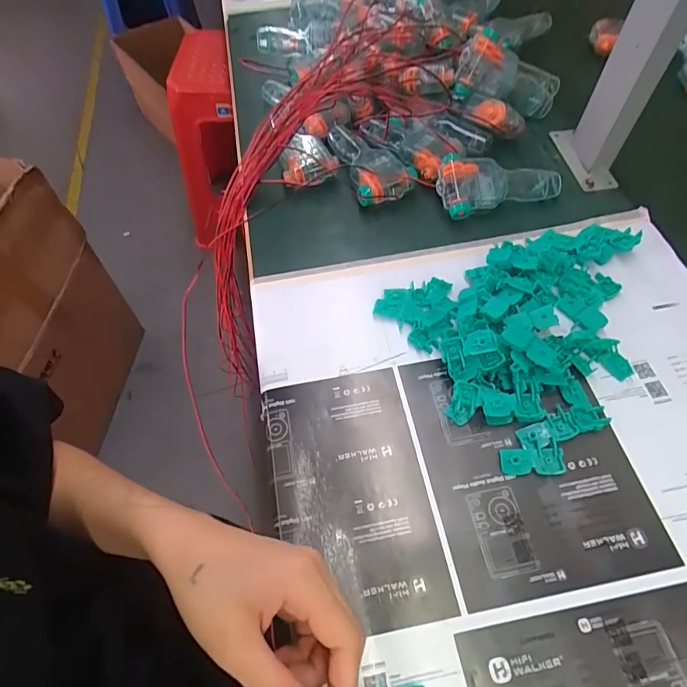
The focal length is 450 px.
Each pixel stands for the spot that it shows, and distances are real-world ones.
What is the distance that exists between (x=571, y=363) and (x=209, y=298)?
1106 mm

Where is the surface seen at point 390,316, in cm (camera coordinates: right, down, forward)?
(4.2, -2.4, 40.3)

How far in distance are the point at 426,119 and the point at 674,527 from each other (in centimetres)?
44.3

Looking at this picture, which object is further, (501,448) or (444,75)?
(444,75)

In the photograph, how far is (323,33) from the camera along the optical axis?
0.59m

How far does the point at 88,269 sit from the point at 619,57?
982 mm

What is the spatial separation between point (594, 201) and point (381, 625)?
1.513ft

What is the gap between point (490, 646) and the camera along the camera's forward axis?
0.901ft

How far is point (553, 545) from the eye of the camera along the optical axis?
0.990ft

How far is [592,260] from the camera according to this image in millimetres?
417

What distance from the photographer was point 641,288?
1.331ft

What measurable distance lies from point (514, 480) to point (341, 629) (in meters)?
0.17

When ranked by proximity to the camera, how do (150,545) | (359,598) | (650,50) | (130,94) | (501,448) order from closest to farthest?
(150,545), (359,598), (501,448), (650,50), (130,94)

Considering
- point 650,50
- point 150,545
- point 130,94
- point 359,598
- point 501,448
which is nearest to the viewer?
point 150,545

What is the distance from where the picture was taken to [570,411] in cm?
34.5

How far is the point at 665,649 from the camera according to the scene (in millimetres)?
269

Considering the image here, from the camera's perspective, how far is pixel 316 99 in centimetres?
44.9

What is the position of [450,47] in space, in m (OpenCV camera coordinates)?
(0.131, -0.365, 0.552)

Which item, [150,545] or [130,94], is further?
[130,94]

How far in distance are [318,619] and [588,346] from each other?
28.8 cm

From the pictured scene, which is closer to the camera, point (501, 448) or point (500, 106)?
point (501, 448)

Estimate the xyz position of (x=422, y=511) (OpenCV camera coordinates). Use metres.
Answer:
(0.055, 0.118, 0.316)

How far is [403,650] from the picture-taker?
10.86 inches
